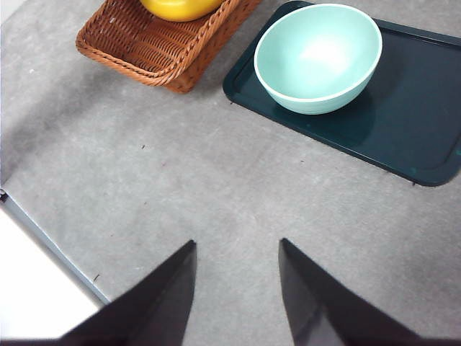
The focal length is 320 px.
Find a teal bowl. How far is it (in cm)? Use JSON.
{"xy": [318, 55], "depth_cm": 36.7}
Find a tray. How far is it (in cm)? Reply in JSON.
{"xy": [400, 126], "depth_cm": 31.7}
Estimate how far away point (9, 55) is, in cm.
58.0
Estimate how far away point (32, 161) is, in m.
0.448
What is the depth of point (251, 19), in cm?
44.4
